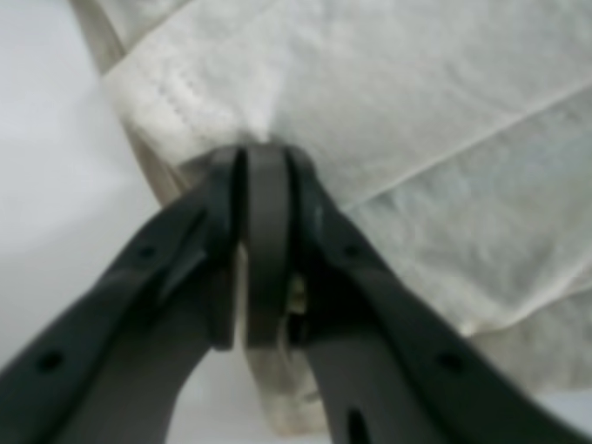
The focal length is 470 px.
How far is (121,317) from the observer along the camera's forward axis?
0.222ft

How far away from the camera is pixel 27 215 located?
13.1cm

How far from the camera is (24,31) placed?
0.11 meters

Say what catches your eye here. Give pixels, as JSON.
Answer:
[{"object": "t-shirt", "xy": [518, 60]}]

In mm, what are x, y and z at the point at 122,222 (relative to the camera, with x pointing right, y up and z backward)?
(-48, 0, -126)

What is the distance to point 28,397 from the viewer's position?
54 mm

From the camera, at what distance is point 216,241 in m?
0.09

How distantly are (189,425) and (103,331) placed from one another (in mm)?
98

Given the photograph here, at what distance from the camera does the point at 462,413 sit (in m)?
0.06

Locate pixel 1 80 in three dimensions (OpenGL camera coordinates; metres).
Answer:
(-0.077, 0.037, -0.116)

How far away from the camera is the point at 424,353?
0.215 feet

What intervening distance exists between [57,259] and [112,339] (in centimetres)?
8.4

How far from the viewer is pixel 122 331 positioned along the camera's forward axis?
0.07m

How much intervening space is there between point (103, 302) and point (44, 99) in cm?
7.2

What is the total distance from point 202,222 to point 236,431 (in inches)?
3.27
